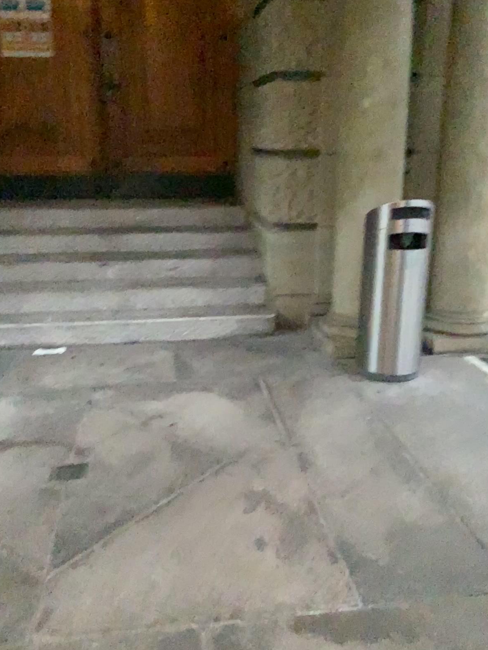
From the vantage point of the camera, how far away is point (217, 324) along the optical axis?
15.4ft

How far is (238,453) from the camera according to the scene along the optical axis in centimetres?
304

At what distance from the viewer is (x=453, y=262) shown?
4.31m

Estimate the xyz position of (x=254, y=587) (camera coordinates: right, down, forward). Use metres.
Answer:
(0.03, 0.84, 2.15)

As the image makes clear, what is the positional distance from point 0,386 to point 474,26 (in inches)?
140

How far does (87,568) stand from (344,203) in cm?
265

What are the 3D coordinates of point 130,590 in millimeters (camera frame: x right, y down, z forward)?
(-363, 850, 2149)

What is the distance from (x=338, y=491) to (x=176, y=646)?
1023 millimetres

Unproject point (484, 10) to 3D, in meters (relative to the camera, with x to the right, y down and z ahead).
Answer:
(1.45, -1.90, 3.90)

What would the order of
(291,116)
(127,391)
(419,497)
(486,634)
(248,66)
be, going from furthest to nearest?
(248,66) → (291,116) → (127,391) → (419,497) → (486,634)

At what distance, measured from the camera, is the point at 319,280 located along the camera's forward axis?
14.9ft

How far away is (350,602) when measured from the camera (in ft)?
6.83

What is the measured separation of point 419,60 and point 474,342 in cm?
188

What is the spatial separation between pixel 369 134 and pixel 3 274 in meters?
2.84

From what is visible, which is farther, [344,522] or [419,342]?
[419,342]

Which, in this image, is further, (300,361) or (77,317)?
(77,317)

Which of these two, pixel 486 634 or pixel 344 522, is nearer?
pixel 486 634

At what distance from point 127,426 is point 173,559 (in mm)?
1129

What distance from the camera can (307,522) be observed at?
2506 mm

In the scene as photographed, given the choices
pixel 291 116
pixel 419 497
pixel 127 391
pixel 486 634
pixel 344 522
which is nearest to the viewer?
pixel 486 634

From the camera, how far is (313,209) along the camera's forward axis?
449cm

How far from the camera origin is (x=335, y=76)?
12.8 ft

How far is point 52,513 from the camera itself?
2575 mm
